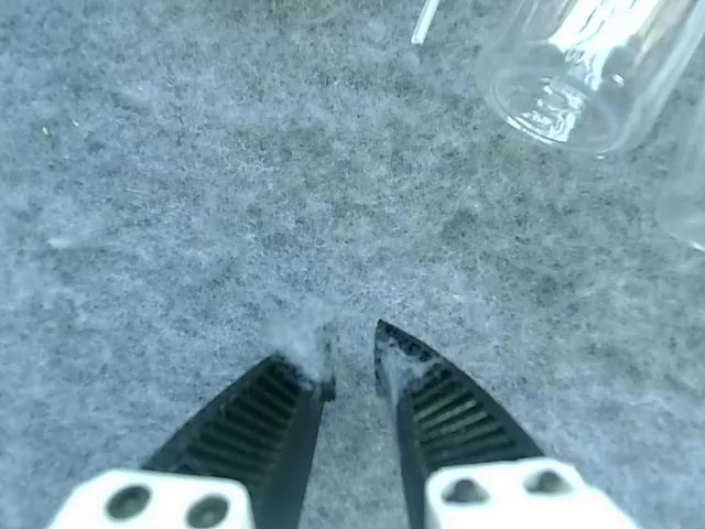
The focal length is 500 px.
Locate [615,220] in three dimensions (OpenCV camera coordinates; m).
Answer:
(0.069, -0.011, 0.131)

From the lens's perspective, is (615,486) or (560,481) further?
(615,486)

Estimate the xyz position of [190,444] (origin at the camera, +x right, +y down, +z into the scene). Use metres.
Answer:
(-0.029, 0.032, 0.088)

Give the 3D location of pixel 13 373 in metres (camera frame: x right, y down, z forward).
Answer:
(-0.090, 0.029, 0.132)

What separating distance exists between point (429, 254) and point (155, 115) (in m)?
0.083

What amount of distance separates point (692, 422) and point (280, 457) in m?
0.108

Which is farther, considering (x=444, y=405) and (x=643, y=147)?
(x=643, y=147)

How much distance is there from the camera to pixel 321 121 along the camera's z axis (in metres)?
0.134

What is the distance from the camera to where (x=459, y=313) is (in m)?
0.131

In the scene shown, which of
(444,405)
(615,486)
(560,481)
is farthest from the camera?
(615,486)

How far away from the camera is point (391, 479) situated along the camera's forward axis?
129 millimetres

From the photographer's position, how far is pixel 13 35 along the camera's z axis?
137 mm

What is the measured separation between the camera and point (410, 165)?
13.3 centimetres

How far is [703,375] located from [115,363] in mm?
154

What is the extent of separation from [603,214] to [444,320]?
0.050 m

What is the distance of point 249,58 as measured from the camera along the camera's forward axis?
0.135 m

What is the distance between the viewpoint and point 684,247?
0.131m

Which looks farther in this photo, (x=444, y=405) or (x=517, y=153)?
(x=517, y=153)

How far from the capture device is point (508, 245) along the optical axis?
131 mm

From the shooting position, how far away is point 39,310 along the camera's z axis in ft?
0.436

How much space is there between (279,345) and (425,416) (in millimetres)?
49

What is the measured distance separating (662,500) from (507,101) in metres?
0.112

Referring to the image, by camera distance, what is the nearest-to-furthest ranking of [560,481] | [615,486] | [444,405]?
1. [560,481]
2. [444,405]
3. [615,486]
